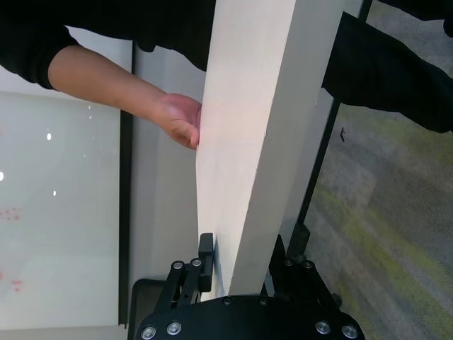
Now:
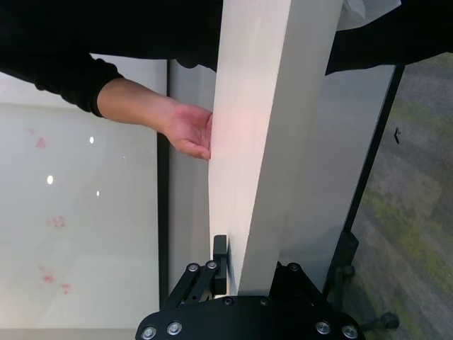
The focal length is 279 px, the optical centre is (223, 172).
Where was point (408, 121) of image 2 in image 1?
[351, 122]
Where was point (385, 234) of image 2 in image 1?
[332, 224]
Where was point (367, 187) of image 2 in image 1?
[317, 182]
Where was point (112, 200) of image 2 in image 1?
[72, 192]
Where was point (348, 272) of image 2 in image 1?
[301, 261]
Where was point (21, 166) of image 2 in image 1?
out of view
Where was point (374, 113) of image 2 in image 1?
[324, 114]
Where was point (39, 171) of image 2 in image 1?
out of view
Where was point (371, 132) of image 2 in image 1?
[321, 131]
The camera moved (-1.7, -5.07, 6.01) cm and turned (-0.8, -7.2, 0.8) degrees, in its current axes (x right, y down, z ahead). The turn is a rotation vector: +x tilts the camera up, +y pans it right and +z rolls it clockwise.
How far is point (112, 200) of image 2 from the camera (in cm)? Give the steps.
Same point in image 1: (72, 192)
Lens distortion: small
Corrected for the turn = (72, 192) rotated by (0.8, 7.2, -0.8) degrees = (115, 189)
Shift in y = 189 − 200 = -11 px
Pixels from centre = 189 − 172 = 17 px
Depth = (focal length × move down − pixels from centre × move ahead) / shift = (279 × (-5.07) − 17 × 6.01) / (-11) = (-1414.53 − 102.17) / (-11) = -1516.7 / (-11) = 137.9 cm
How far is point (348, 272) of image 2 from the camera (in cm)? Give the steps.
Same point in image 1: (301, 261)
Lens distortion: small
Corrected for the turn = (301, 261) rotated by (0.8, 7.2, -0.8) degrees = (341, 259)
Shift in y = 259 − 272 = -13 px
Pixels from centre = 259 − 172 = 87 px
Depth = (focal length × move down − pixels from centre × move ahead) / shift = (279 × (-5.07) − 87 × 6.01) / (-13) = (-1414.53 − 522.87) / (-13) = -1937.4 / (-13) = 149.0 cm
